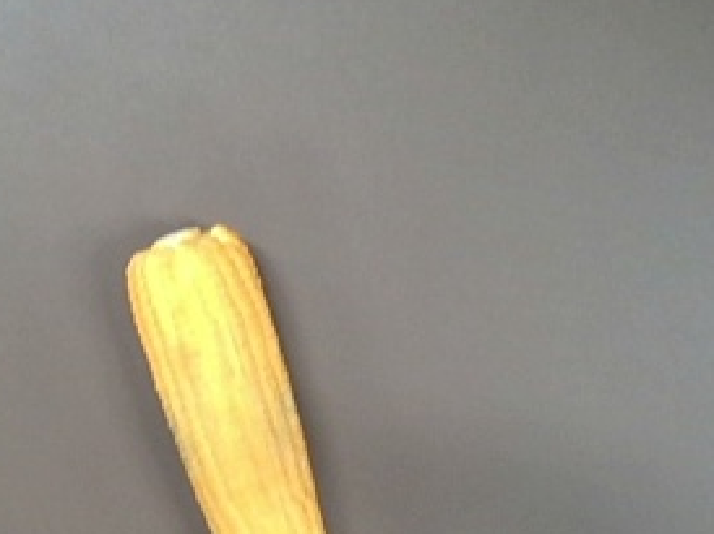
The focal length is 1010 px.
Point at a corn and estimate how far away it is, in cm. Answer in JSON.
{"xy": [196, 287], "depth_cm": 38.1}
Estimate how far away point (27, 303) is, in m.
0.428
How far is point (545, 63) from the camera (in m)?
0.401
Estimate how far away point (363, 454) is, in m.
0.430
